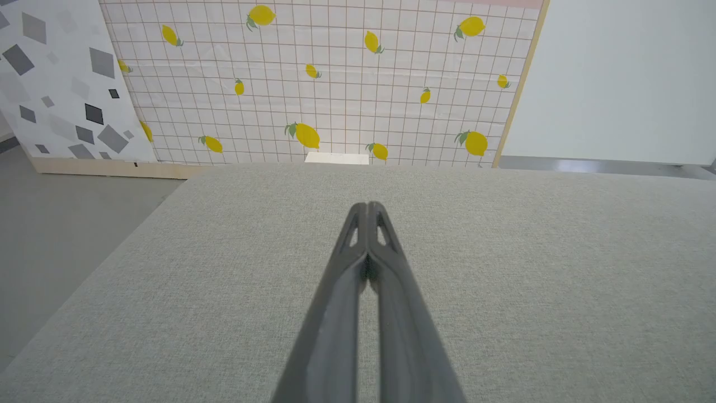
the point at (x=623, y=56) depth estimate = 93 cm
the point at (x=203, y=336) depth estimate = 21 cm
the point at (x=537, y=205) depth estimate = 36 cm
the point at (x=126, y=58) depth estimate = 82 cm
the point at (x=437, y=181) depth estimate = 42 cm
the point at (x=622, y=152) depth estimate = 114 cm
